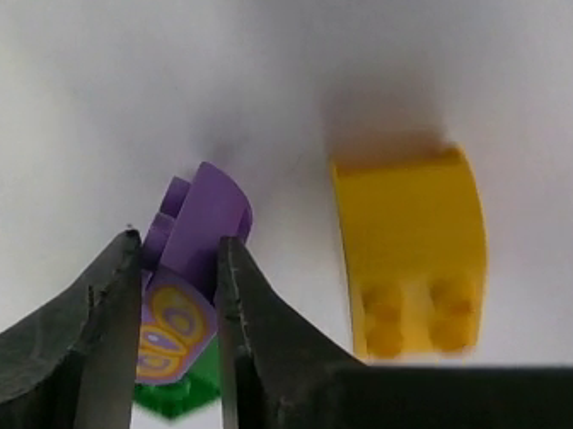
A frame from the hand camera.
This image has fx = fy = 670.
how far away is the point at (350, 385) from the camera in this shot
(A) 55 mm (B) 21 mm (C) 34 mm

(C) 34 mm

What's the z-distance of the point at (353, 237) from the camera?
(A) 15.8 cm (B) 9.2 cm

(A) 15.8 cm

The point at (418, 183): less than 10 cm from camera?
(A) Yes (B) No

(B) No

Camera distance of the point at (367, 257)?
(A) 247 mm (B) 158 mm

(B) 158 mm

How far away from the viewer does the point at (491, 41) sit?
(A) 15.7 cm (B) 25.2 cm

(A) 15.7 cm

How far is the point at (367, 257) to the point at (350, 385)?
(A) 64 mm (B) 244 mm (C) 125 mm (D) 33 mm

(C) 125 mm

